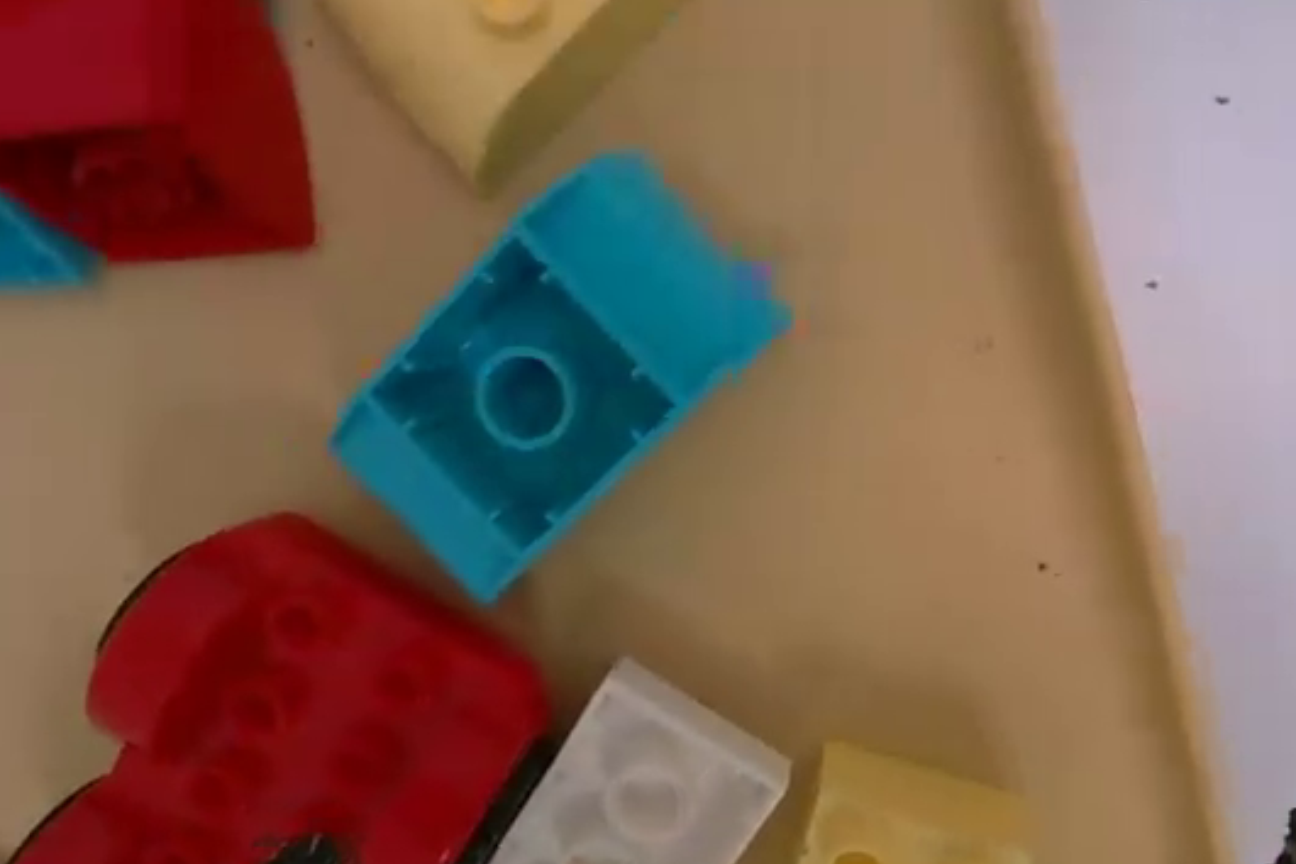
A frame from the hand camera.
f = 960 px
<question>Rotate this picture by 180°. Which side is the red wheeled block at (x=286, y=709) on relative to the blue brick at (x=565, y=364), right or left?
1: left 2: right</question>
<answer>2</answer>
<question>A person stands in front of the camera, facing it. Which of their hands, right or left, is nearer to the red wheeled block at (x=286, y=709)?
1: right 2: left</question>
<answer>1</answer>
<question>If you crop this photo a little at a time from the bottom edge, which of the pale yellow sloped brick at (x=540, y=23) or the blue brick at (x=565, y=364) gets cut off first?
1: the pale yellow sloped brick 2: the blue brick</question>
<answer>2</answer>
